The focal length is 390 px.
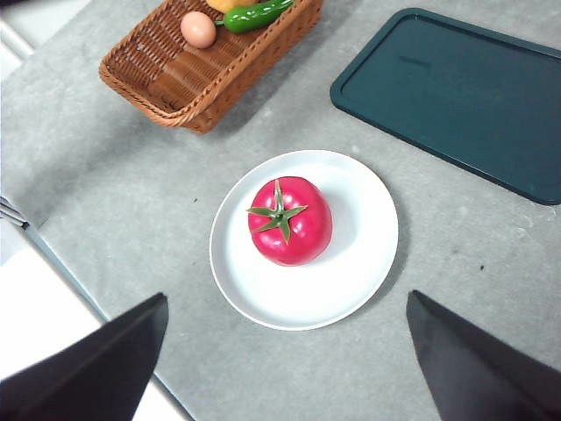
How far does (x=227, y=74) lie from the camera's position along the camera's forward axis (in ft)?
1.452

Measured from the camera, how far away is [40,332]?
43.2 centimetres

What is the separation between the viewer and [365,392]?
0.320 metres

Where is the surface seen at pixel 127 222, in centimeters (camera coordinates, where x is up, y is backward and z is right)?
(-1.5, -46.7, -18.8)

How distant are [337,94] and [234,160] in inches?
5.58

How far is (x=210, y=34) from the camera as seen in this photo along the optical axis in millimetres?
530

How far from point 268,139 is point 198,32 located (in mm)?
187

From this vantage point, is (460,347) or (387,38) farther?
(387,38)

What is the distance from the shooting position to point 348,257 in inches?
14.58

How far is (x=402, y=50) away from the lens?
0.461 metres

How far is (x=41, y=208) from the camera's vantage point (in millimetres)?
517

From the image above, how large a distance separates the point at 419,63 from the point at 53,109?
529 millimetres

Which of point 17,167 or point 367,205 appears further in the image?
point 17,167

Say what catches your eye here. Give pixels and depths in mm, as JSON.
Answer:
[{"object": "green pepper", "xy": [254, 16], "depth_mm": 508}, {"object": "plate", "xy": [360, 263], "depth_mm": 364}, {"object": "egg", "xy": [198, 28], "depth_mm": 520}]

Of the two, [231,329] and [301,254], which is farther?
[231,329]

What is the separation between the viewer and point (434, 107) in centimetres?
41.6

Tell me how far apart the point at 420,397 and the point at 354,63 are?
1.174 ft

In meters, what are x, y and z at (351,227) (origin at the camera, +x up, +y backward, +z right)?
(-0.018, -0.383, 0.062)
